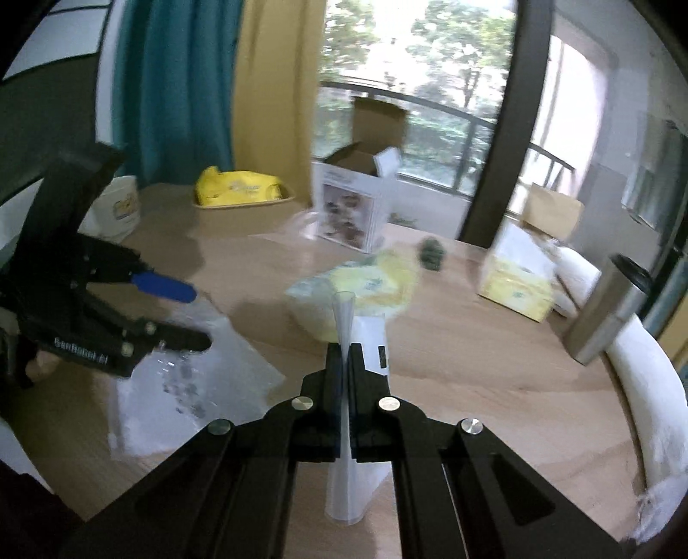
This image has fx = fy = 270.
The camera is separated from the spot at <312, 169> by 45 centimetres.
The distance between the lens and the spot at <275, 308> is 28 centimetres.
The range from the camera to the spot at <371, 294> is 25 centimetres.
